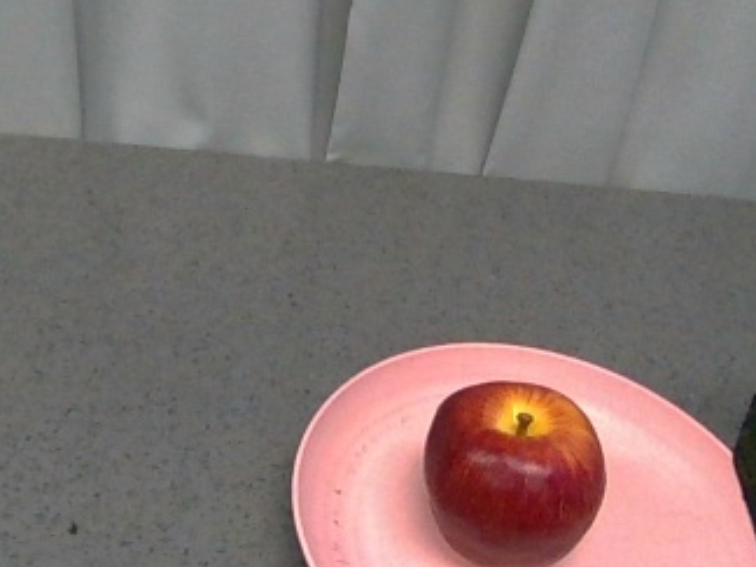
Relative move from jaws to the apple at x=514, y=456?
Answer: Right: 9.8 cm; down: 20.1 cm; forward: 21.2 cm
